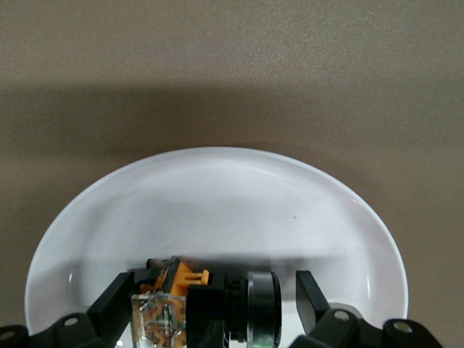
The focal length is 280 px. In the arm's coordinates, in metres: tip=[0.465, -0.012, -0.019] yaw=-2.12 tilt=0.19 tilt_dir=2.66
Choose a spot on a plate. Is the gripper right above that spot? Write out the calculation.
Plate: at (229, 206)
Going straight down, the gripper lands at: (215, 277)
Offset right in the picture ≈ 0.009 m
Offset up in the picture ≈ 0.050 m
Picture right, in the arm's axes = (cos(yaw), sin(yaw)) = (cos(-2.12), sin(-2.12)) = (-0.522, -0.853)
Picture up, in the arm's axes = (-sin(yaw), cos(yaw)) = (0.853, -0.522)
Move = offset right × picture right + offset up × picture up = 0.009 × (-0.522, -0.853) + 0.050 × (0.853, -0.522) = (0.038, -0.034) m
Goal = tip + move = (0.465, -0.012) + (0.038, -0.034) = (0.503, -0.046) m
Distance to move = √(0.038² + (-0.034)²) = 0.051 m
Lined up (within 0.02 m)? 0.051 ≥ 0.02, so no
